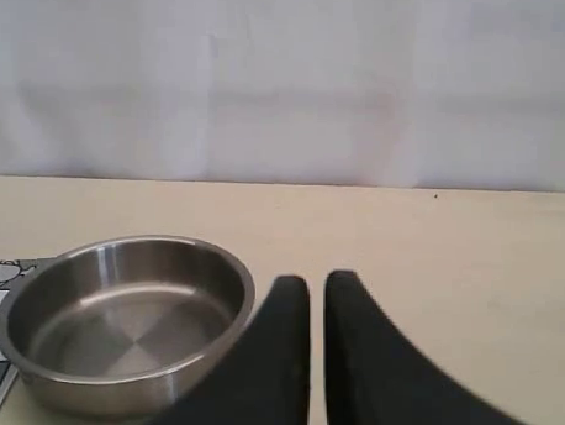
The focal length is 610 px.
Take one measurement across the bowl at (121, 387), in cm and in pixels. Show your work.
Physical size ≈ 17.4 cm
Opposite edges: (28, 389), (224, 250)
Apparent size = √((224 - 28)² + (389 - 250)²) = 240 px
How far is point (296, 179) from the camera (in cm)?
74.0
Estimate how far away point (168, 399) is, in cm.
38.9
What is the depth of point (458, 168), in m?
0.724
